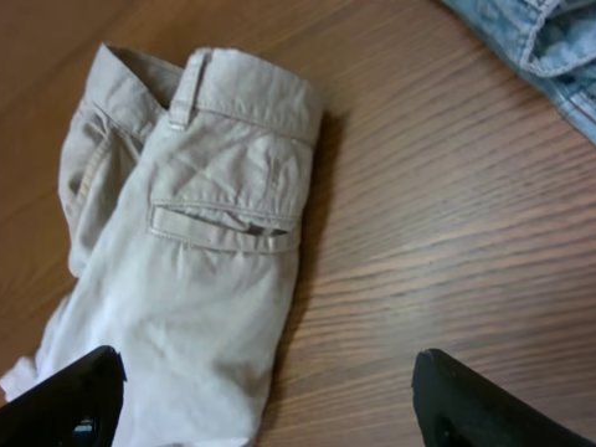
Please tell me the depth of pixel (258, 36) as seen from the camera. Roughly is fine. 0.38 meters.
Tell me the distance from the viewpoint to pixel (394, 206). Roughly is fine. 0.31 meters.
Which sits in front relative to the camera, pixel (492, 342) or pixel (335, 373)? Pixel (492, 342).
closer to camera: pixel (335, 381) or pixel (167, 417)? Pixel (167, 417).
